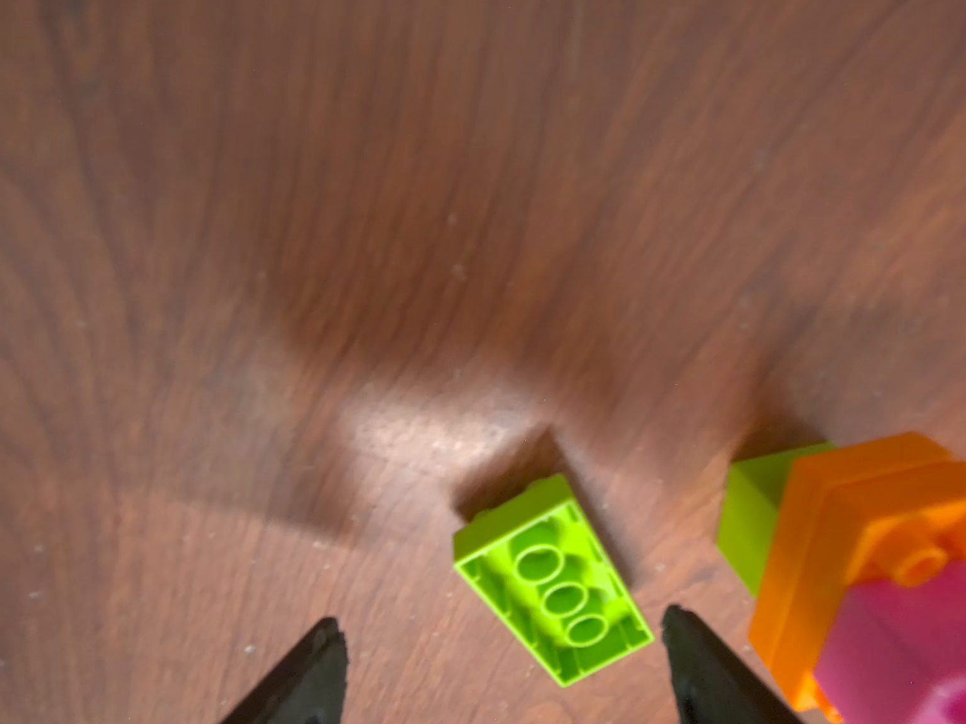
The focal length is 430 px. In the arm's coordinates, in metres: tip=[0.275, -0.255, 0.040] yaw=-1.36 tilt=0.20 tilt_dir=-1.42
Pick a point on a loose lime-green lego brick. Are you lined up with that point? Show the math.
Loose lime-green lego brick: pixel (552, 579)
Spot straight below the gripper: (498, 563)
Error right in the picture ≈ 0.015 m
Error up in the picture ≈ -0.010 m
Picture right, in the arm's axes = (cos(yaw), sin(yaw)) = (cos(-1.36), sin(-1.36)) = (0.209, -0.978)
Picture up, in the arm's axes = (-sin(yaw), cos(yaw)) = (0.978, 0.209)
Move = error right × picture right + error up × picture up = 0.015 × (0.209, -0.978) + (-0.010) × (0.978, 0.209) = (-0.007, -0.017) m
Goal = tip + move = (0.275, -0.255) + (-0.007, -0.017) = (0.268, -0.272) m
Distance to move = √((-0.007)² + (-0.017)²) = 0.018 m
Lined up (within 0.02 m)? 0.018 < 0.02, so yes
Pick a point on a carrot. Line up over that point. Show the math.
Carrot: pixel (898, 574)
Spot straight below the gripper: (498, 563)
Error right in the picture ≈ 0.072 m
Error up in the picture ≈ 0.021 m (measured in the arm's xy plane; from this camera angle, the point appears below the landing spot)
Picture right, in the arm's axes = (cos(yaw), sin(yaw)) = (cos(-1.36), sin(-1.36)) = (0.209, -0.978)
Picture up, in the arm's axes = (-sin(yaw), cos(yaw)) = (0.978, 0.209)
Move = error right × picture right + error up × picture up = 0.072 × (0.209, -0.978) + 0.021 × (0.978, 0.209) = (0.036, -0.066) m
Goal = tip + move = (0.275, -0.255) + (0.036, -0.066) = (0.311, -0.321) m
Distance to move = √(0.036² + (-0.066)²) = 0.075 m
Lined up before moving (within 0.02 m)? 0.075 ≥ 0.02, so no
